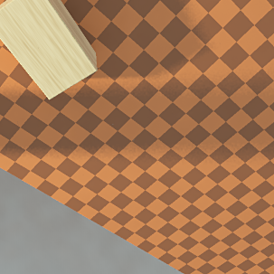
Depth to the block at pixel (43, 37), please. [inches] Round it.
Around 10 inches.

Kindly provide the distance between the point at (126, 185) and the block at pixel (43, 37). [inches] Round it.
Best guess: 8 inches.

Which of the two, the point at (47, 185) or the point at (133, 60), is further from the camera?
The point at (47, 185) is deeper.

The point at (126, 185) is how far from the camera? [inches] Round it.
16 inches.

What's the distance to the point at (109, 51) from the camera position? [inches] Round it.
I'd say 12 inches.

